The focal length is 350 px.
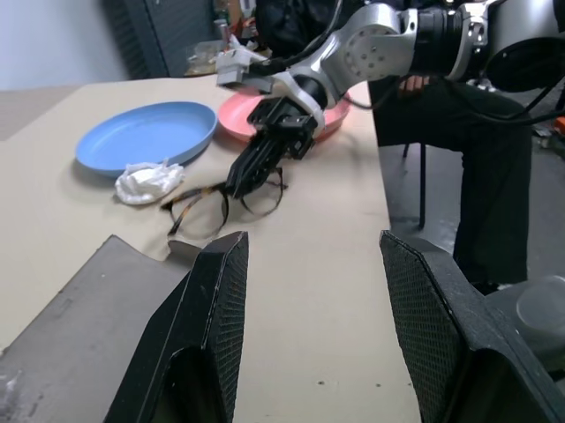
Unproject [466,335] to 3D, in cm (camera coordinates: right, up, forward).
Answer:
(3.1, -2.1, 5.9)

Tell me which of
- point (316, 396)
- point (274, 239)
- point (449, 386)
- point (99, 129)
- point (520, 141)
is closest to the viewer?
point (449, 386)

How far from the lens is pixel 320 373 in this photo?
0.221 meters

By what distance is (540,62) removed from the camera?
292mm

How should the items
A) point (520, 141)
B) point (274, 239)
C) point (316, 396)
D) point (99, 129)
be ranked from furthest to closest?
point (520, 141), point (99, 129), point (274, 239), point (316, 396)

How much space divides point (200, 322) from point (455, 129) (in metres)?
0.911

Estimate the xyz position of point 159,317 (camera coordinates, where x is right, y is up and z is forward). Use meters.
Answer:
(-0.024, -0.020, 0.067)

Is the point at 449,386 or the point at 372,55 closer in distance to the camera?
the point at 449,386

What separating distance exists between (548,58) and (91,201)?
47.7 centimetres

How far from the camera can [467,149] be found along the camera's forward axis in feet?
2.847

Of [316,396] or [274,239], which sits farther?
[274,239]

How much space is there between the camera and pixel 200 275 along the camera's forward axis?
0.074 meters

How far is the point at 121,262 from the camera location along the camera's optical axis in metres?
0.318

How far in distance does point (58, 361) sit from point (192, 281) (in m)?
0.241

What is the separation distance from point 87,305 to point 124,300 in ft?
0.104

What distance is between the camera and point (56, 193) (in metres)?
0.432

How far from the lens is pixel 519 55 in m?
0.291

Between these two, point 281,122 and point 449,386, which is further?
point 281,122

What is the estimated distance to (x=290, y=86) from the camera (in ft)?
1.071

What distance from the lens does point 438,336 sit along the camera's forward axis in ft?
0.216

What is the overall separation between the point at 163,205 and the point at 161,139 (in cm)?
16.3

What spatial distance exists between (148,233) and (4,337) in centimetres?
13.9

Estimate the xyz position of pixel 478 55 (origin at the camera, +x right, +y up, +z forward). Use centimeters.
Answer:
(17.5, 14.3, 31.0)
